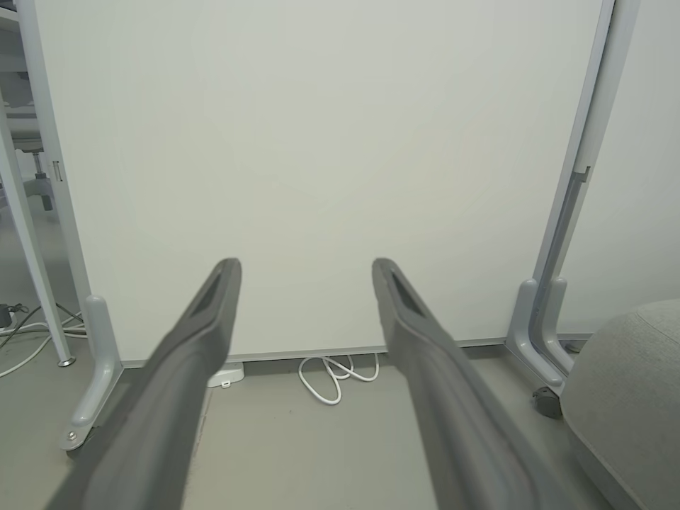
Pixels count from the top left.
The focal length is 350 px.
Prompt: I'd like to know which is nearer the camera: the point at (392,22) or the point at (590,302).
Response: The point at (392,22)

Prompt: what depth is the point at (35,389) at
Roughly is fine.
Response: 29 in

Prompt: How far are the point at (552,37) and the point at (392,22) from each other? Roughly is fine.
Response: 12 in

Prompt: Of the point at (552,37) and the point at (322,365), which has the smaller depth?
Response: The point at (552,37)

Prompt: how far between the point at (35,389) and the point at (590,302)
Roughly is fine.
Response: 53 in

